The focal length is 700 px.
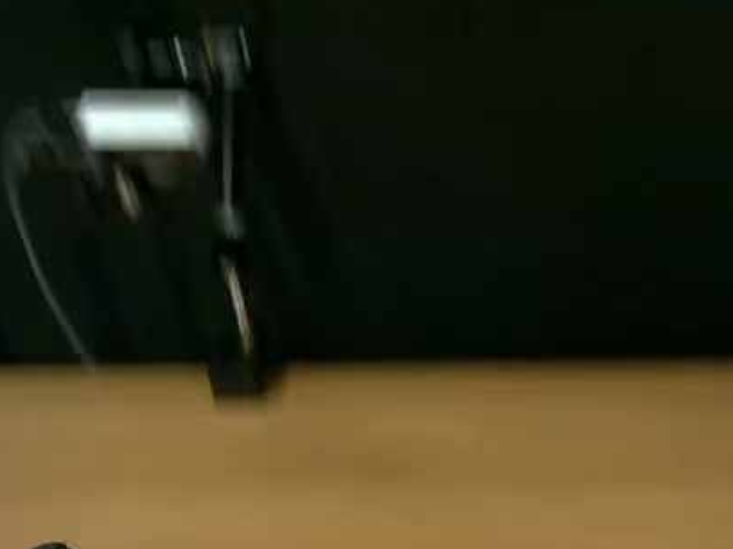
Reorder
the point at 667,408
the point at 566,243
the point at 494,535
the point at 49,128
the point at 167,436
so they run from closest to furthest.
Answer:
the point at 494,535 → the point at 49,128 → the point at 667,408 → the point at 167,436 → the point at 566,243

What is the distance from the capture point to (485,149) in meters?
0.64

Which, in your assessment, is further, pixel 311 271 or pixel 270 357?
pixel 311 271

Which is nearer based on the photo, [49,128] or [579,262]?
[49,128]

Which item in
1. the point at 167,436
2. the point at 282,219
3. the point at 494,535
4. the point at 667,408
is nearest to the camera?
the point at 494,535

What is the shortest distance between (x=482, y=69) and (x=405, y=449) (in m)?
0.33

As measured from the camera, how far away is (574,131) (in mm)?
615

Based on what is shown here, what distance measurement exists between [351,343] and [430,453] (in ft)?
0.81

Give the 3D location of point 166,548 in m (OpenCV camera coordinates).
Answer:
(-0.142, 0.196, 0.493)

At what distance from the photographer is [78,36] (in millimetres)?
651

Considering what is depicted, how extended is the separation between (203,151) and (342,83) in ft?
0.65

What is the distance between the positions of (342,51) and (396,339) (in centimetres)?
30.1

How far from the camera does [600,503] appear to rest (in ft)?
1.57

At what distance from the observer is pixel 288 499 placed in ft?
1.70

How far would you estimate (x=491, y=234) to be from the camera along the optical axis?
2.219 ft

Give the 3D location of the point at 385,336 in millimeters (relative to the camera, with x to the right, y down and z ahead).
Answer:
(22, 68, 757)

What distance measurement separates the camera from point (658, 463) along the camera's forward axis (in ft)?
1.66

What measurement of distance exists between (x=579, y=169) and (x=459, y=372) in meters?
0.21

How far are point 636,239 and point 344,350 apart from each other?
0.33 metres

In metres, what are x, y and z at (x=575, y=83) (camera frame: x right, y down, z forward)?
(0.179, -0.162, 0.596)

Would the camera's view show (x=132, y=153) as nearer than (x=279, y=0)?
Yes

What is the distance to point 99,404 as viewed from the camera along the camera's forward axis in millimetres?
646

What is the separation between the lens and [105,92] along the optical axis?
670mm
